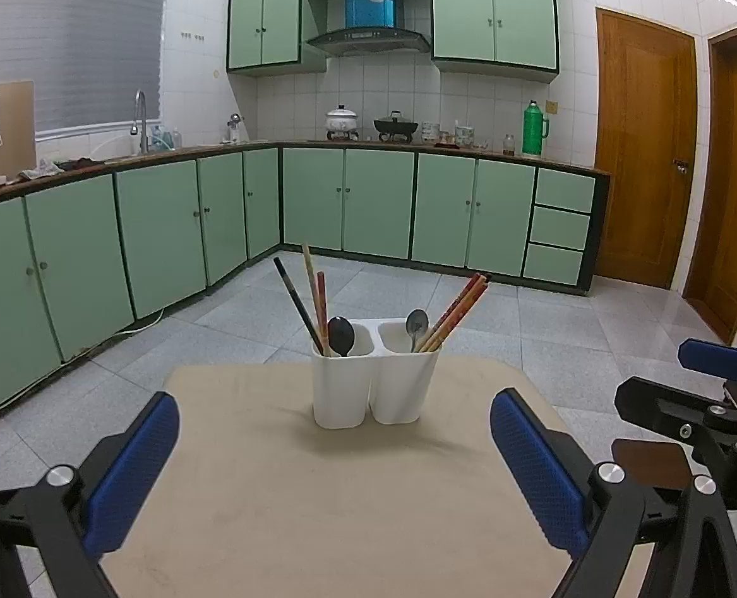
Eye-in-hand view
What is the depth value of the dark spoon at pixel column 341, row 337? [m] -> 0.48
What depth does the camera see the beige table at pixel column 309, row 534 at? [m] -> 0.33
From this vantage point, how far off is the white two-compartment utensil holder at pixel column 372, row 388? [m] -> 0.47
What's the camera depth reading for the spot at pixel column 249, row 53? [m] -> 2.34
Let me know the depth of the spot at pixel column 169, row 29. [m] -> 1.81
Estimate depth: the silver spoon at pixel column 417, row 324. [m] -> 0.49
distance from camera to the spot at pixel column 485, row 247? [m] -> 2.33
Hey, which is nearer the camera, the spot at pixel column 115, row 215 or the spot at pixel column 427, row 426? -> spot at pixel column 427, row 426
